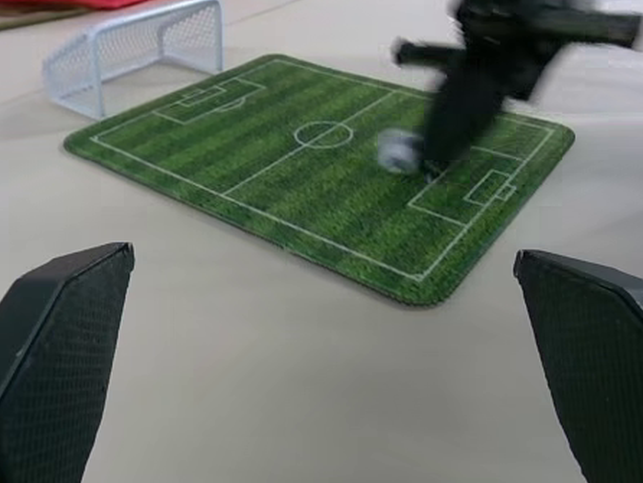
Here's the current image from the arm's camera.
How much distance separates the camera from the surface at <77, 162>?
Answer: about 30 centimetres
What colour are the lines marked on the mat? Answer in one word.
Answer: White
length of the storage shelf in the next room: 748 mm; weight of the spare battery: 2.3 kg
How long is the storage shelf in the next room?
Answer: The storage shelf in the next room is 748 mm long.
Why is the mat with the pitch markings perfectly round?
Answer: The mat isn't round; it is a rectangle with rounded corners.
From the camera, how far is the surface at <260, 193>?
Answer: about 27 centimetres
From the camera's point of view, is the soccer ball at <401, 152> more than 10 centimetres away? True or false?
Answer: true
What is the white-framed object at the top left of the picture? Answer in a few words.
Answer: A small toy goal
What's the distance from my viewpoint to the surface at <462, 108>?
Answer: about 28 centimetres
